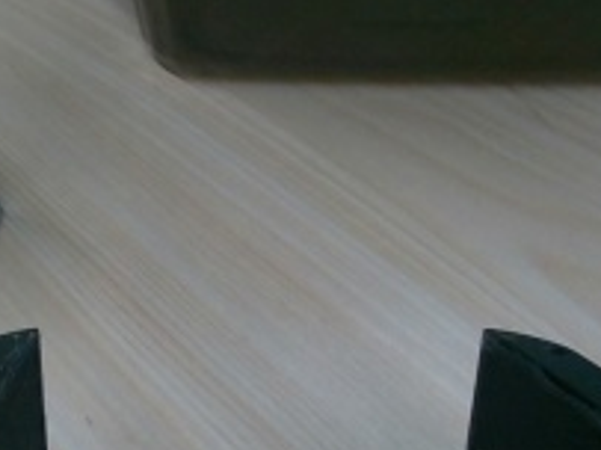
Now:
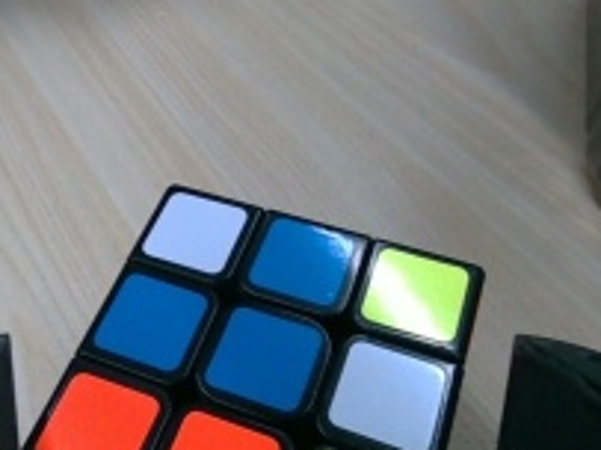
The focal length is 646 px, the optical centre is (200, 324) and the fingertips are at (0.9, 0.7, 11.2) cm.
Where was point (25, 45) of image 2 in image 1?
out of view
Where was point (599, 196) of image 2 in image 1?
[153, 53]
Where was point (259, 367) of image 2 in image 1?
out of view
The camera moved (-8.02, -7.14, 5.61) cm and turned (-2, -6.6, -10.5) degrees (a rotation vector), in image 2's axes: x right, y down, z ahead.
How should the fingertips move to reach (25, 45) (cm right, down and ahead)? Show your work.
Same point in image 1: out of view, so can't triangulate
Depth ~ 22.8 cm
Right of the camera = (x - centre x) * depth / focal length = (25 - 200) * 22.8 / 646 = -6.2 cm
Down from the camera = (y - centre y) * depth / focal length = (45 - 324) * 22.8 / 646 = -9.8 cm
Offset = (right, down, depth) - fingertips = (-6.2, -9.8, 22.8) - (0.9, 0.7, 11.2) = (-7.1, -10.5, 11.6) cm
If I closed now, would that point be between the fingertips? no
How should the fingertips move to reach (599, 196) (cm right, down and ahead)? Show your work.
Same point in image 1: (153, 53)
Lens distortion: small
Without the rotation = (153, 53) rotated by (2, 6.6, 10.5) degrees = (280, 28)
Shift in x = 280 - 599 = -319 px
Pixels from centre = 280 - 200 = 80 px
Depth = (focal length * move right - pixels from centre * move ahead) / shift = (646 * (-8.02) - 80 * 5.61) / (-319) = (-5180.92 - 448.8) / (-319) = -5629.72 / (-319) = 17.6 cm
Right of the camera = (x - centre x) * depth / focal length = (599 - 200) * 17.6 / 646 = 10.9 cm
Down from the camera = (y - centre y) * depth / focal length = (196 - 324) * 17.6 / 646 = -3.5 cm
Offset = (right, down, depth) - fingertips = (10.9, -3.5, 17.6) - (0.9, 0.7, 11.2) = (10.0, -4.2, 6.4) cm
If I closed now, would that point be between the fingertips? no
